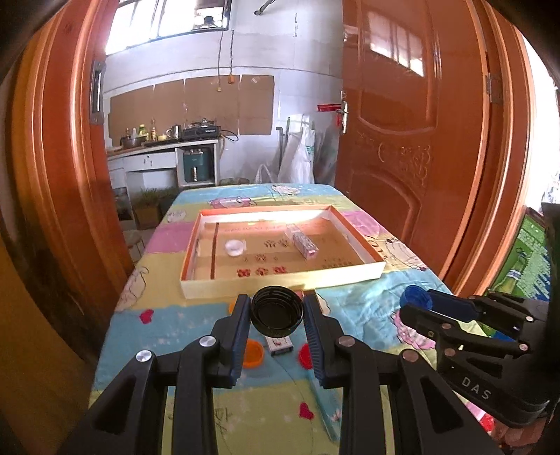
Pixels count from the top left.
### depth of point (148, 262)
0.323 metres

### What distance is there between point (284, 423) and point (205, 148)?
1.850 metres

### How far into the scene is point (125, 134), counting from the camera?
1.609 metres

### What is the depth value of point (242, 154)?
2.026 metres

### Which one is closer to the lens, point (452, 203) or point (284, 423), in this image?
point (284, 423)

